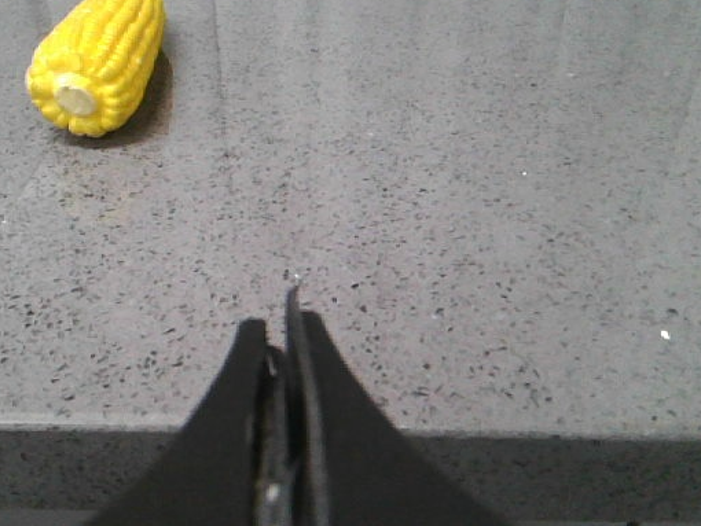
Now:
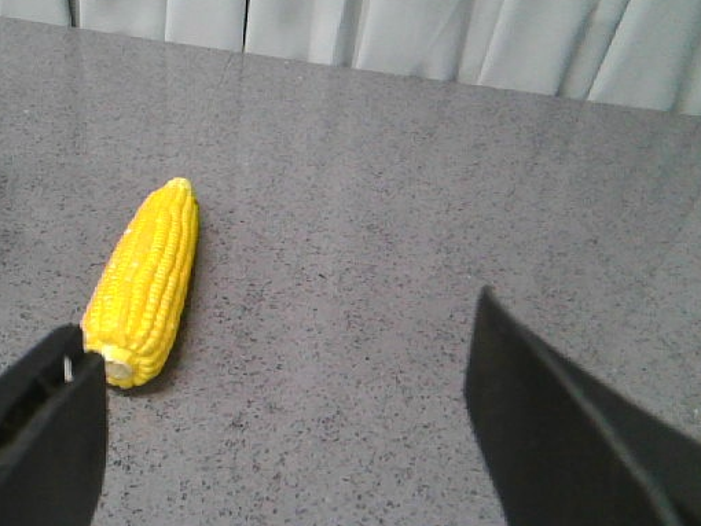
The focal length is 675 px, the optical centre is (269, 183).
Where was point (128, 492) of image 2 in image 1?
[104, 214]
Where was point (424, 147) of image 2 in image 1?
out of view
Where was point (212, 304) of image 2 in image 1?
[191, 80]
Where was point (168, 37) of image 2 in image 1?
out of view
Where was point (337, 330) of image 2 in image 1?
[338, 82]
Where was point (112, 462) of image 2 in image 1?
[82, 195]
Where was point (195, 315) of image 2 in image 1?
[173, 89]
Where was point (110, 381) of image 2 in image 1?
[74, 127]
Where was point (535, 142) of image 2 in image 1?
out of view
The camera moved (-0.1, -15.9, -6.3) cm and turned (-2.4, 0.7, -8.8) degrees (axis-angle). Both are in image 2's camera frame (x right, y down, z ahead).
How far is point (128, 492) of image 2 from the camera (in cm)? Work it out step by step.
Same point in image 1: (104, 214)
Lens distortion: small
With the camera's turn undone = (104, 214) rotated by (2.4, -0.7, 8.8) degrees = (95, 160)
Parallax in y = 160 - 492 = -332 px
Pixels from centre = 160 - 183 = -23 px
Depth = (focal length * move down - pixels from centre * move ahead) / parallax = (675 * (-15.9) - (-23) * (-6.3)) / (-332) = (-10732.5 - 144.9) / (-332) = -10877.4 / (-332) = 32.8 cm
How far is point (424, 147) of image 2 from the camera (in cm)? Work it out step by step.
Same point in image 1: out of view, so can't triangulate
Estimated depth: about 64.0 cm
